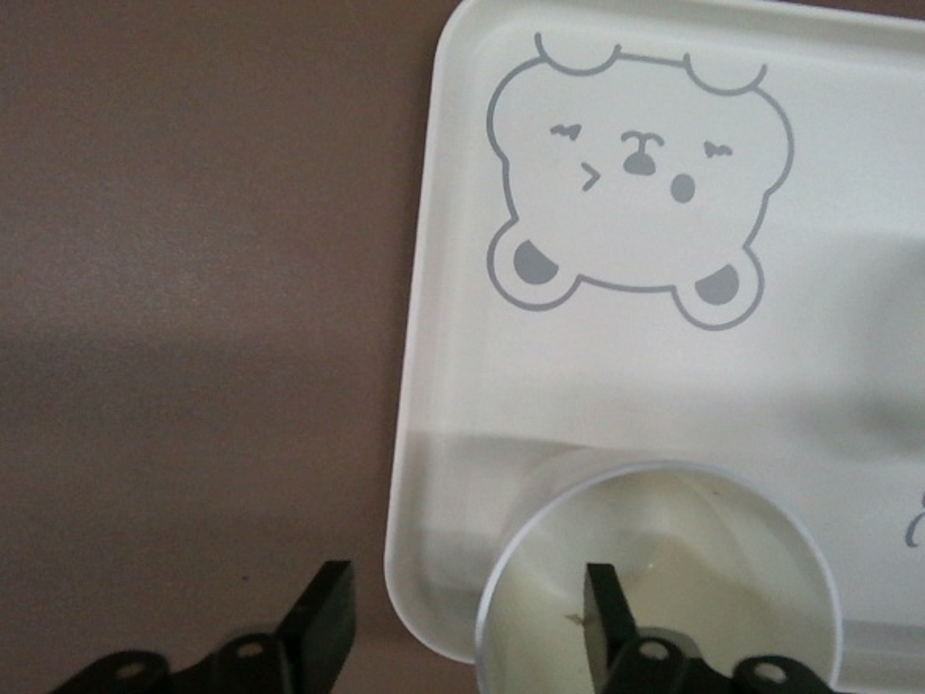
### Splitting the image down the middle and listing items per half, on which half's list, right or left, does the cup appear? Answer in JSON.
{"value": "right"}

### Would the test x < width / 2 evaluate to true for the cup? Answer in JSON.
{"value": "no"}

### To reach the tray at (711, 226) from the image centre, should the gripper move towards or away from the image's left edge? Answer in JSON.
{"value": "away from"}

